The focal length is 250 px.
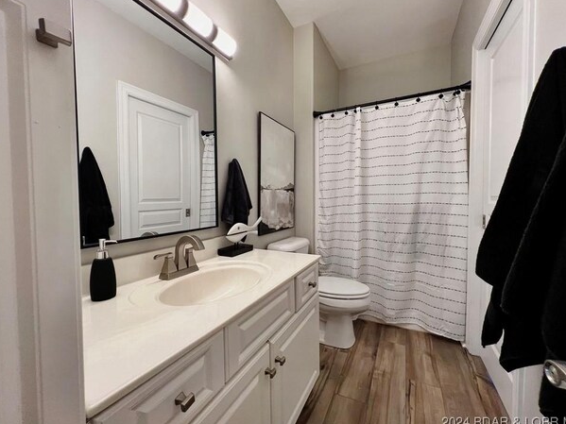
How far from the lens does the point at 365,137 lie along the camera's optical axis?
2090mm

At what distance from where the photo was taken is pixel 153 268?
1064 mm

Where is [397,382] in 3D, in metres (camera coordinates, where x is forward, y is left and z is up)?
(1.47, -0.68, -1.01)

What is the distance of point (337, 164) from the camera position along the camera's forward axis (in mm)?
2193

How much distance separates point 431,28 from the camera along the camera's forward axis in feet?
7.21

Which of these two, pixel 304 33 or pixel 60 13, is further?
pixel 304 33

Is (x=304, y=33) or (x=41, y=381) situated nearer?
(x=41, y=381)

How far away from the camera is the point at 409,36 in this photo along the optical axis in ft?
7.56

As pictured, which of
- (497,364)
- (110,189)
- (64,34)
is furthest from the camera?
(497,364)

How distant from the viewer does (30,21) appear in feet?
0.94

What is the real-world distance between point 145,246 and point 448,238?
194 cm

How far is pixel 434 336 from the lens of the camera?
1920 millimetres

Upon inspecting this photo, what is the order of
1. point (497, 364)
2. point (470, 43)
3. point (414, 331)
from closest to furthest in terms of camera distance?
point (497, 364) → point (470, 43) → point (414, 331)

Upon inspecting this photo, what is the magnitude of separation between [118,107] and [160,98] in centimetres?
20

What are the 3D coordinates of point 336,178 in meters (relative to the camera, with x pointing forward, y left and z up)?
(2.20, -0.49, 0.31)

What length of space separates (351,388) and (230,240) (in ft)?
3.65

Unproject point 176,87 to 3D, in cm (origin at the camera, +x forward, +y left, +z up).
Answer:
(116, 50, 58)

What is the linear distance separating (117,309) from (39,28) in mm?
702

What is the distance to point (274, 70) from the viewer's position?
193cm

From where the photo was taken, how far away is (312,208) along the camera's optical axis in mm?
2271

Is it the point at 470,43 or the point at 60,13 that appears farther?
the point at 470,43

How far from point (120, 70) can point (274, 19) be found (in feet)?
4.89

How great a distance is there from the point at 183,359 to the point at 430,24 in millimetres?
2978
